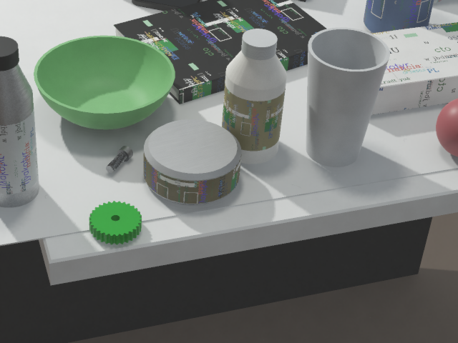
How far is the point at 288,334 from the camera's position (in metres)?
1.955

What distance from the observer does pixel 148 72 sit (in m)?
0.989

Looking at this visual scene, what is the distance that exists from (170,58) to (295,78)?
0.128 m

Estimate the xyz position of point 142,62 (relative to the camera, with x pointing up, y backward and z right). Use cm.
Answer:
(10.7, -99.3, -8.4)

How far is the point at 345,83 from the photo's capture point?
2.815ft

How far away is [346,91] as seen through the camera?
864 mm

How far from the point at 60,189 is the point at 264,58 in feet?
0.685

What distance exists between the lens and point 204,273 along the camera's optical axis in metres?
1.903

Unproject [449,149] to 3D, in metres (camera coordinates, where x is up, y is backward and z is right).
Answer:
(0.020, -0.932, 0.202)

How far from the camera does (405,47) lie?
3.393ft

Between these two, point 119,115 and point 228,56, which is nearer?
point 119,115

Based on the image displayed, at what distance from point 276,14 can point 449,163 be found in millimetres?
274

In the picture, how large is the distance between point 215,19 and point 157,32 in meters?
0.069

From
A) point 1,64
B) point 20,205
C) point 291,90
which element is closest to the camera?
point 1,64

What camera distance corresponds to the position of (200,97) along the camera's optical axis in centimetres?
99.8

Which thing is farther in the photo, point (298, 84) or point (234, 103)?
point (298, 84)

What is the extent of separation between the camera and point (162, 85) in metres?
0.969
